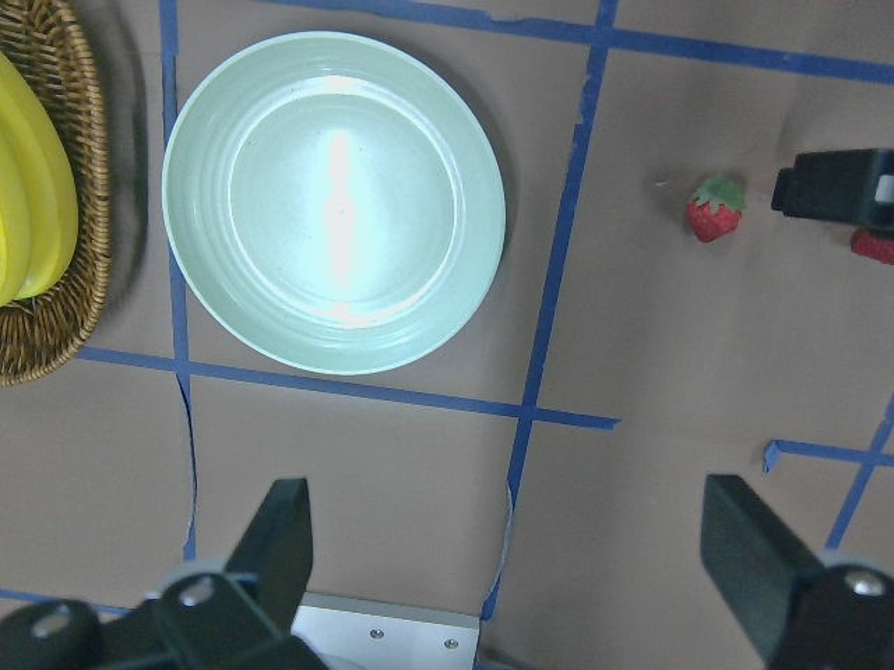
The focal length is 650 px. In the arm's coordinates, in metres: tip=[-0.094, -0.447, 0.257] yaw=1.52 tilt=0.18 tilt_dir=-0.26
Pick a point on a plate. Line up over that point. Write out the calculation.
Plate: at (333, 203)
Where the gripper would land: (501, 248)
Error right in the image ≈ -0.099 m
Error up in the image ≈ 0.024 m
Image right, in the arm's axes = (cos(yaw), sin(yaw)) = (cos(1.52), sin(1.52)) = (0.051, 0.999)
Image up, in the arm's axes = (-sin(yaw), cos(yaw)) = (-0.999, 0.051)
Move = error right × image right + error up × image up = -0.099 × (0.051, 0.999) + 0.024 × (-0.999, 0.051) = (-0.029, -0.098) m
Goal = tip + move = (-0.094, -0.447) + (-0.029, -0.098) = (-0.123, -0.545) m
Length of the move = √((-0.029)² + (-0.098)²) = 0.102 m
Lined up before moving (within 0.02 m)? 0.102 ≥ 0.02, so no
